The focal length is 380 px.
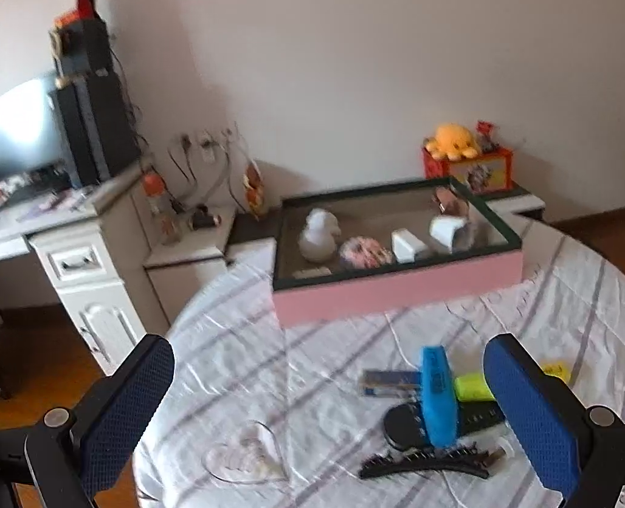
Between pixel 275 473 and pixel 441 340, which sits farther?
pixel 441 340

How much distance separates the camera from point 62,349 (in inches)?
58.34

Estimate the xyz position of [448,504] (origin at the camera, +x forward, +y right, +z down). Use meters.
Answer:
(0.197, 0.088, 0.168)

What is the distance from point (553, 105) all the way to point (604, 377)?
1635 millimetres

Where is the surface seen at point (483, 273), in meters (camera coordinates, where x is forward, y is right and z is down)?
(0.375, 0.184, 0.023)

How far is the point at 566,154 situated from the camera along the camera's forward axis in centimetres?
149.4

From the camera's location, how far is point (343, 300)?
385 millimetres

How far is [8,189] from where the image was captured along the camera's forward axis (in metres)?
1.328

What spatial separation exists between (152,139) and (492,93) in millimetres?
1422

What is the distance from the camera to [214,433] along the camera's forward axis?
0.281 metres

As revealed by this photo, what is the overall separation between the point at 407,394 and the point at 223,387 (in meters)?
0.165

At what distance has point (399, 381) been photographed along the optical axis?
0.292m

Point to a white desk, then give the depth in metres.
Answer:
(79,254), 0.981 metres

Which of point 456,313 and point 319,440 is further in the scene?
point 456,313

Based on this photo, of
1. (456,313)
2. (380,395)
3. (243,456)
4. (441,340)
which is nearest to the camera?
(243,456)

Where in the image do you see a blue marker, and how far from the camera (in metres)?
(439, 394), 0.253 metres

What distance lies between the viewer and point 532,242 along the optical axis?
44.8 centimetres

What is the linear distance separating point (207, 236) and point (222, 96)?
1.743 feet

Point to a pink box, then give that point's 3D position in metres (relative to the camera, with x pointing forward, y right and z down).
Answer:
[398, 294], at (0.383, 0.089, 0.043)

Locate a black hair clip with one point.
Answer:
(428, 462)

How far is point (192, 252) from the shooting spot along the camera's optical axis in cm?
121.2
